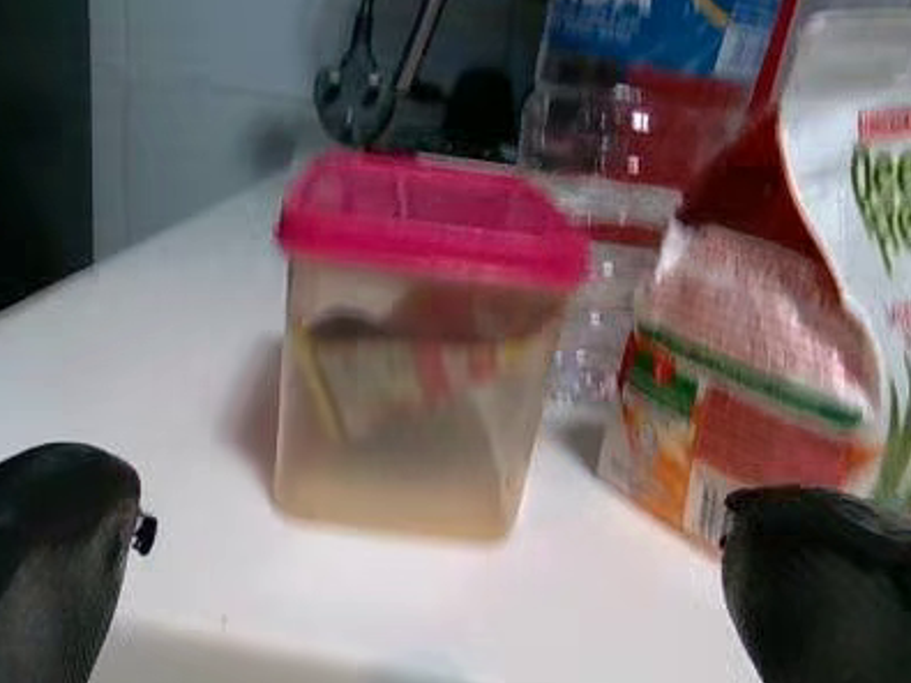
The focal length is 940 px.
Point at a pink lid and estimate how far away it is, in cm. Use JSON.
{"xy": [344, 222], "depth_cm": 17.6}
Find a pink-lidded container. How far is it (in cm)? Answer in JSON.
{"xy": [437, 273], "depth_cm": 17.5}
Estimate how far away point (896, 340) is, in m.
0.175
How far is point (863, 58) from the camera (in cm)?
17.9
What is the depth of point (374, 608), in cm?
18.0
